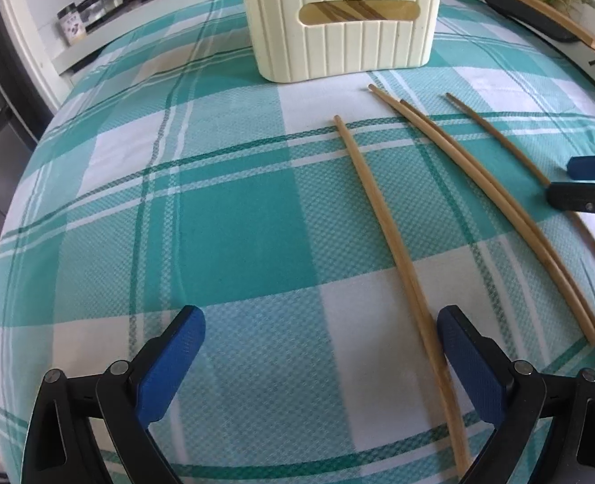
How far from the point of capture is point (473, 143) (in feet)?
0.484

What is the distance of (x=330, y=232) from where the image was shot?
0.130 meters

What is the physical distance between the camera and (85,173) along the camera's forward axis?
180 millimetres

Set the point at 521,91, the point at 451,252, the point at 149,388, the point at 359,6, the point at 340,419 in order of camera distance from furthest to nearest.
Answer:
1. the point at 521,91
2. the point at 359,6
3. the point at 451,252
4. the point at 340,419
5. the point at 149,388

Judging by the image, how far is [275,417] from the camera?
3.75 inches

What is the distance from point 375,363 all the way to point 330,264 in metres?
0.048

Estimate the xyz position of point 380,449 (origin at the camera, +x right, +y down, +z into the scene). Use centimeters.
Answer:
(3.1, 8.3, 8.3)

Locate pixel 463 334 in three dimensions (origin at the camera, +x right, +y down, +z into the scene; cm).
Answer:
(5.7, 3.3, 8.0)

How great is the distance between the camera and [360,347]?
10.5cm

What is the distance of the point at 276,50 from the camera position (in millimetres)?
166

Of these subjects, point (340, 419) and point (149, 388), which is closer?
point (149, 388)

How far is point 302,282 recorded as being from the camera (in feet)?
0.396

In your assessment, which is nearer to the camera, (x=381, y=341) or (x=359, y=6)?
(x=381, y=341)

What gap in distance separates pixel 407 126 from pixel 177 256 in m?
0.157

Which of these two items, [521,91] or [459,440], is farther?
[521,91]

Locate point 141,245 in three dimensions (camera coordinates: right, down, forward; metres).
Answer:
(-0.089, 0.003, 0.139)

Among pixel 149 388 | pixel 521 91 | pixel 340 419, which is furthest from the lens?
pixel 521 91

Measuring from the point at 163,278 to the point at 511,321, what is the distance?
0.170m

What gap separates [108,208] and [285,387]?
6.15 inches

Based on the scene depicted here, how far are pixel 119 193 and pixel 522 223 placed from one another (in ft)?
0.822

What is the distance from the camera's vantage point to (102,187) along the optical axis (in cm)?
16.7

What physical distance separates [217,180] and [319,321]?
0.097 m

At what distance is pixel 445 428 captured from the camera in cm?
8.2
